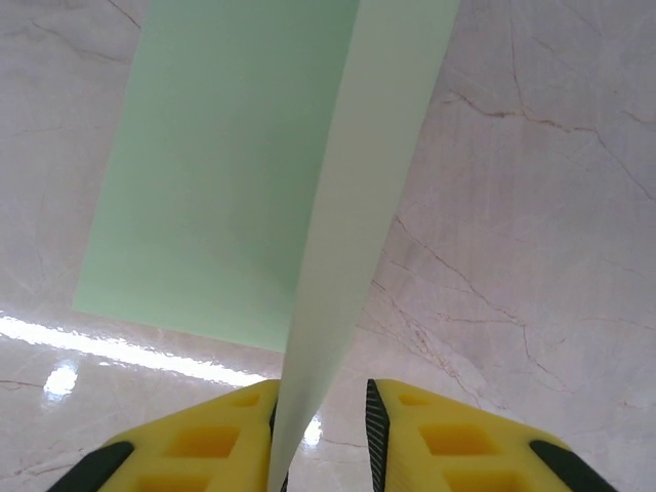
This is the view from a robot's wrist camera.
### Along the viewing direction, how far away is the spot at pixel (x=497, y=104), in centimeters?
15.3 cm

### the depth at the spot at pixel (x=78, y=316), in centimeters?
12.9 cm

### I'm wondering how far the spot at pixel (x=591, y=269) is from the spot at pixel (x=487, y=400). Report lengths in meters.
0.075 m

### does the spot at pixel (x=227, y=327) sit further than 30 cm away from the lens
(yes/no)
No

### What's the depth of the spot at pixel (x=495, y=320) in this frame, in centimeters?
17.0 cm

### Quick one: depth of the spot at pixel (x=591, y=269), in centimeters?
17.8 cm

